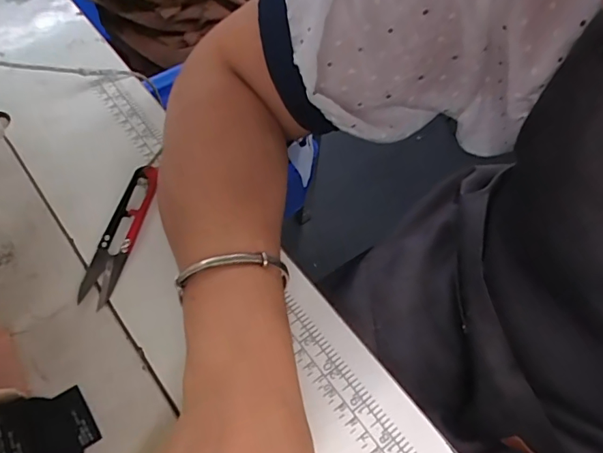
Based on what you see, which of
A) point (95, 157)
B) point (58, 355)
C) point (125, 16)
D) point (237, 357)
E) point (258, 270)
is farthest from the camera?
point (125, 16)

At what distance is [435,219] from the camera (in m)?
0.546

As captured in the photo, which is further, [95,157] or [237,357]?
[95,157]

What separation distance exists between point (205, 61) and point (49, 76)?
0.455ft

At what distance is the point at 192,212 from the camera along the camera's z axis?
286 mm

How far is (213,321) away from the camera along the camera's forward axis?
25.2 centimetres

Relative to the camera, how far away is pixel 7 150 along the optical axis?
1.210 ft

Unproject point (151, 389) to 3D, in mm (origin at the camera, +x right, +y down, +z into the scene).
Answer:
(-88, 95, 290)

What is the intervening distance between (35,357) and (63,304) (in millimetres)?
35

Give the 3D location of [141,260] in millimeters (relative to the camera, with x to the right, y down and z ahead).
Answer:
(-107, 23, 329)

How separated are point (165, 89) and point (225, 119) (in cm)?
23.7

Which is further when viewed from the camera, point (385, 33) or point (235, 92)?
point (235, 92)

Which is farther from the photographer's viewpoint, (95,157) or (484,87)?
(95,157)

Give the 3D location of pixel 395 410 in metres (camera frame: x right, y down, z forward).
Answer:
(0.055, 0.108, 0.289)

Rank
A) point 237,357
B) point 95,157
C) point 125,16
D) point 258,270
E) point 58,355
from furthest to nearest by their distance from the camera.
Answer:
point 125,16
point 95,157
point 58,355
point 258,270
point 237,357

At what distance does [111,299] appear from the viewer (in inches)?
12.42

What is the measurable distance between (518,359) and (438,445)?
6.95 inches

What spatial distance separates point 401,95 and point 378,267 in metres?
0.259

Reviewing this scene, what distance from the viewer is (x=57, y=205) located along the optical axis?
346mm

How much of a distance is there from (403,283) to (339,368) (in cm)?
22.5

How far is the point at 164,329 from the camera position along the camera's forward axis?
30.7 centimetres

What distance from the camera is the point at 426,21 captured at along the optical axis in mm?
263

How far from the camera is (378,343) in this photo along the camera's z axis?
1.536 feet
